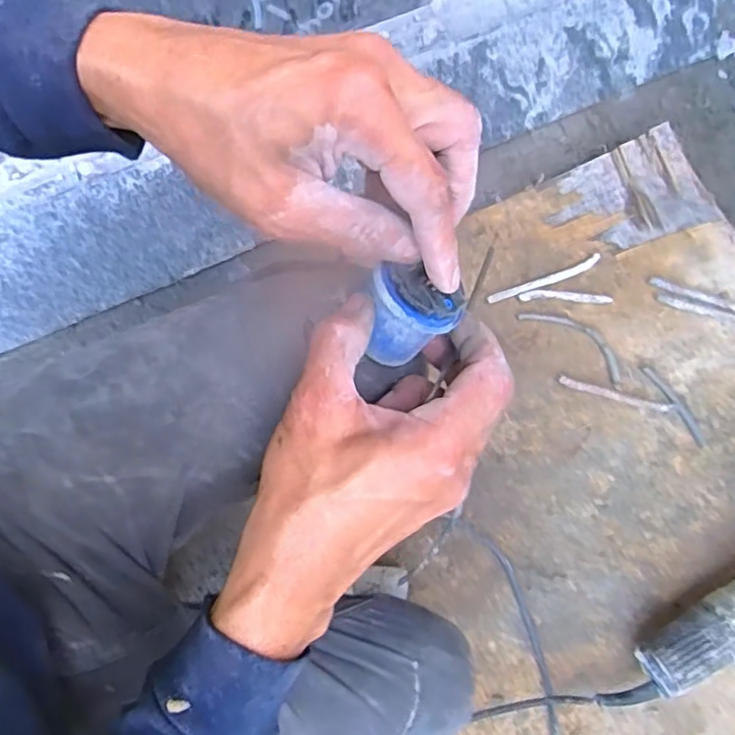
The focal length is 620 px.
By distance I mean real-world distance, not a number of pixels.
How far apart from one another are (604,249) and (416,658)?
60.1 cm

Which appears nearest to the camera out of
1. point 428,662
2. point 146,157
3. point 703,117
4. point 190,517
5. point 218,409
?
point 218,409

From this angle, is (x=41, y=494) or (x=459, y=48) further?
(x=459, y=48)

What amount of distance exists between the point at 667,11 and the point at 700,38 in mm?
87

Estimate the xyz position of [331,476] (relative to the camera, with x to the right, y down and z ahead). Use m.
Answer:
(-0.015, 0.045, 0.259)

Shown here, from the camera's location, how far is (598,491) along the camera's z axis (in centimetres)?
74.5

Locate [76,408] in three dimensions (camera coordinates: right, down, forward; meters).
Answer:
(-0.163, 0.023, 0.349)

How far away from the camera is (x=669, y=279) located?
83.7cm

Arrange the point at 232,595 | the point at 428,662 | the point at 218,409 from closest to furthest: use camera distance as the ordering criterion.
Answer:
1. the point at 232,595
2. the point at 218,409
3. the point at 428,662

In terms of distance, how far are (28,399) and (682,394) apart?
73.2 centimetres

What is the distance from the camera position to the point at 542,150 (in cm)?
93.5

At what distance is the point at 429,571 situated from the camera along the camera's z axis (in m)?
0.722

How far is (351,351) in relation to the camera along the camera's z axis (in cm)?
28.1

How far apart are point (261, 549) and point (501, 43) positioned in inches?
32.24

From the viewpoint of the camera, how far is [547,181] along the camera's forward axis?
0.894 meters

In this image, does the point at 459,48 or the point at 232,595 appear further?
the point at 459,48

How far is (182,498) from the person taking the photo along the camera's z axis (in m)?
0.378

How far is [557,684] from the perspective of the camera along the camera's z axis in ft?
2.174

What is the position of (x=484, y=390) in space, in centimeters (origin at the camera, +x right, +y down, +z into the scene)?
(5.1, 1.0, 27.2)

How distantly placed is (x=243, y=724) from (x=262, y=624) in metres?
0.039

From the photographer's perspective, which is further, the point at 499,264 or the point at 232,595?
the point at 499,264

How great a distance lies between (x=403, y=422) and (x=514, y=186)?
0.736 metres

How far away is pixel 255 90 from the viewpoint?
227 millimetres
